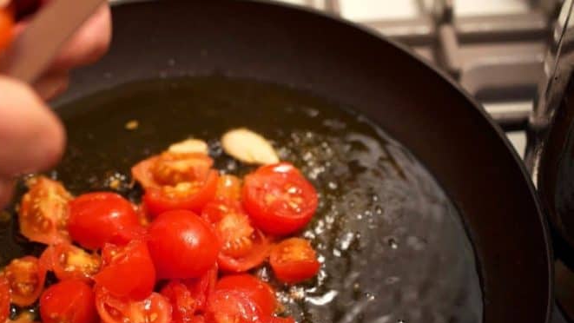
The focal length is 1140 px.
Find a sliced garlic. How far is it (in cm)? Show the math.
Pixel: (248, 147)
Endpoints: (221, 137), (279, 159)
Size in pixels = sqrt((279 - 221)^2 + (159 - 137)^2) = 62 px
True size: about 2.2 cm
Distance from the camera = focal length * true size / size in pixels = 1140 * 2.2 / 62 = 40.5 cm
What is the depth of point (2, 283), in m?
0.362
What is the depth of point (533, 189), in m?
0.368
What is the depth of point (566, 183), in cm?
35.4
